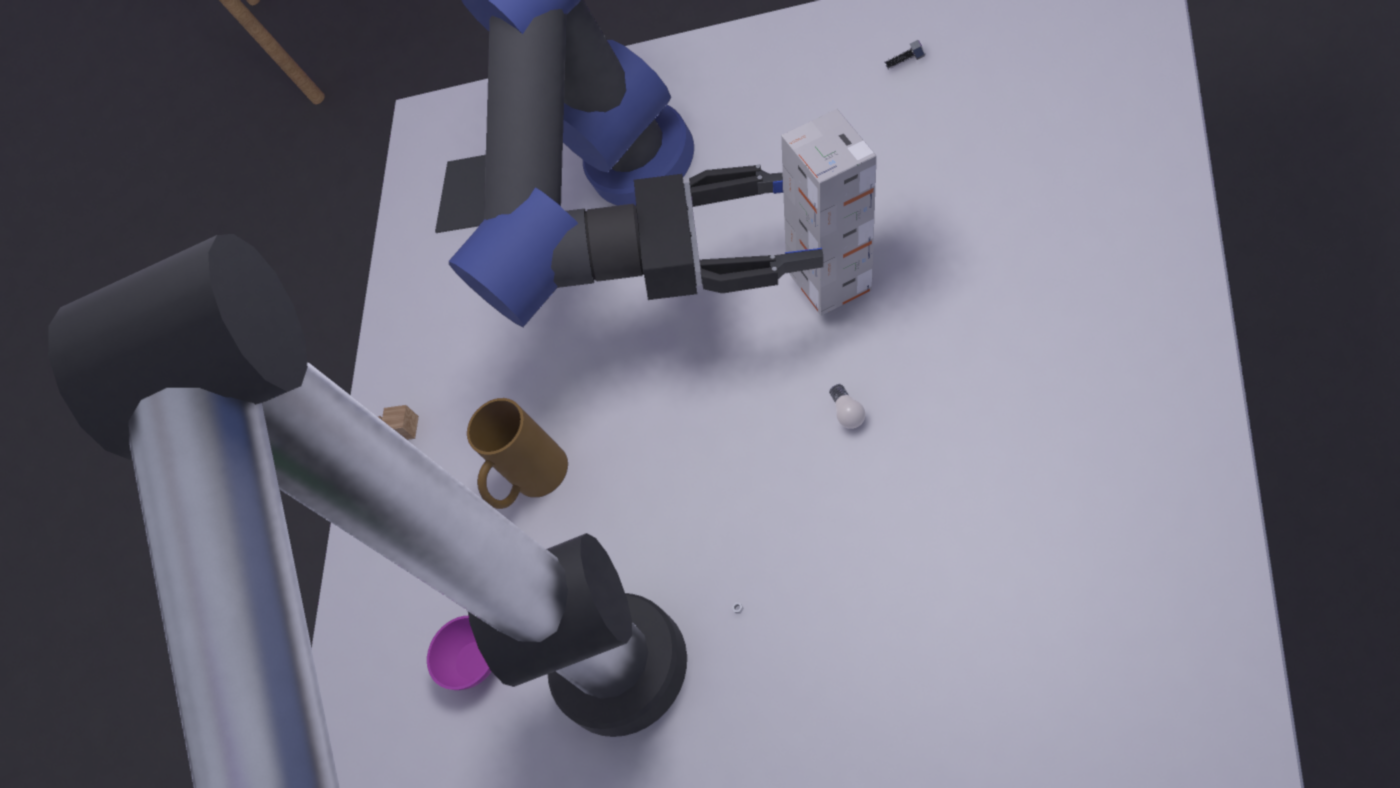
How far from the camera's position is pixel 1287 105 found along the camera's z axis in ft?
7.81

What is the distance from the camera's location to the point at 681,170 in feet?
6.18

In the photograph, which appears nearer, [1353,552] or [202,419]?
[202,419]

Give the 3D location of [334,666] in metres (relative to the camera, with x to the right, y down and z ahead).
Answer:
(-0.397, 0.296, 1.754)

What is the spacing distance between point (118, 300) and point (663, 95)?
37.06 inches

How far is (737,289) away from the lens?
5.293 feet

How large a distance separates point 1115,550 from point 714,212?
625 millimetres

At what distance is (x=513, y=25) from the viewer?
1.61 m

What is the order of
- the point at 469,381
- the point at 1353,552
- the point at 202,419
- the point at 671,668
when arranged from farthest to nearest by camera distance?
the point at 1353,552 → the point at 469,381 → the point at 671,668 → the point at 202,419

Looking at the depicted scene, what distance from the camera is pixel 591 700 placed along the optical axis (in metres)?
1.58

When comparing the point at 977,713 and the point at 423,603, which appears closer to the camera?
the point at 977,713

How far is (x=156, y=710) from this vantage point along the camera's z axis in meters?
2.62

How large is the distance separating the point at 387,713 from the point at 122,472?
1401 mm

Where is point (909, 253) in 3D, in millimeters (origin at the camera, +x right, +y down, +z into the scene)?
(225, -151, 1733)

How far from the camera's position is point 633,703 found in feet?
5.13

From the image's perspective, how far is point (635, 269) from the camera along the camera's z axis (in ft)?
5.34

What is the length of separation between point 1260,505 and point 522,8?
2.789ft
